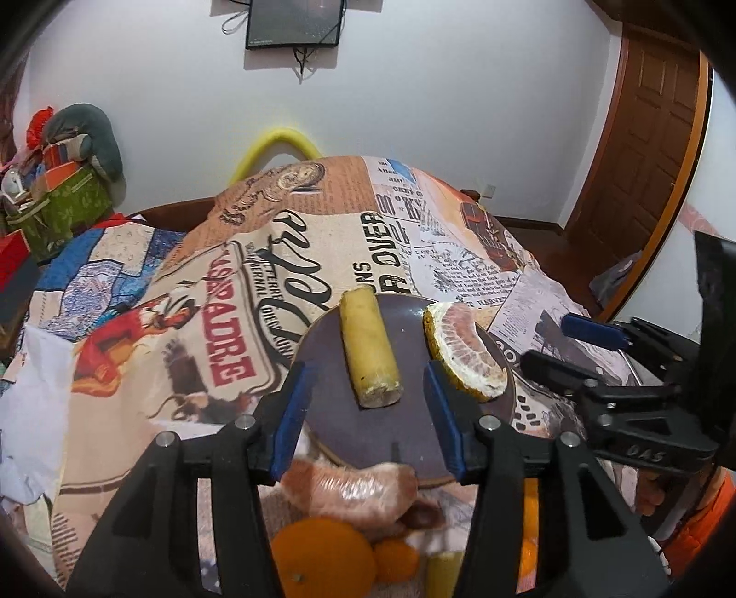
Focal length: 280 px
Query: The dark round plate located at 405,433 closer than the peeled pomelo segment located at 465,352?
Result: yes
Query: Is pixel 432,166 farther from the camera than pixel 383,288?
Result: yes
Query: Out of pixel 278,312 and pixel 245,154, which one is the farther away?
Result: pixel 245,154
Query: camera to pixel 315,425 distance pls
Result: approximately 186 mm
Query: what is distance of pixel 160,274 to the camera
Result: approximately 383 mm
